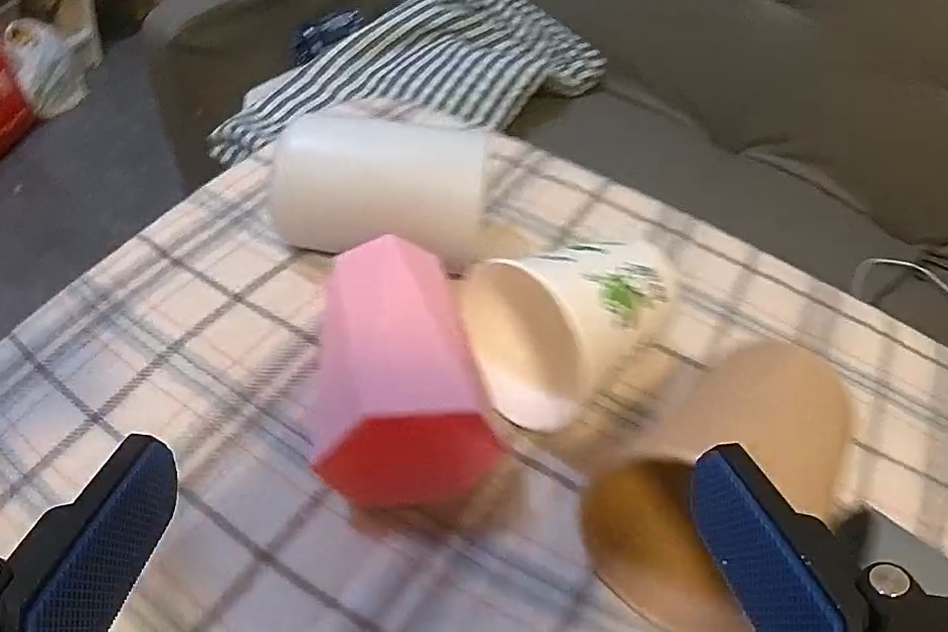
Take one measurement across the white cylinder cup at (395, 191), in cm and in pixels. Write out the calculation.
Real size: about 9.8 cm
Endpoints: (272, 178), (484, 202)
Apparent size = sqrt((484 - 272)^2 + (202 - 178)^2) = 213 px
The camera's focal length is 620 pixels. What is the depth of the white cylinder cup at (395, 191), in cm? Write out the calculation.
Depth = focal length * real size / apparent size = 620 * 9.8 / 213 = 28.5 cm
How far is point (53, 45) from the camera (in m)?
1.256
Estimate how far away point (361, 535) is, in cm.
21.1
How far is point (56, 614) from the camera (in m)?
0.060
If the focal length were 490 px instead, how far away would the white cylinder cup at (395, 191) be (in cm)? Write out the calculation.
Depth = focal length * real size / apparent size = 490 * 9.8 / 213 = 22.5 cm
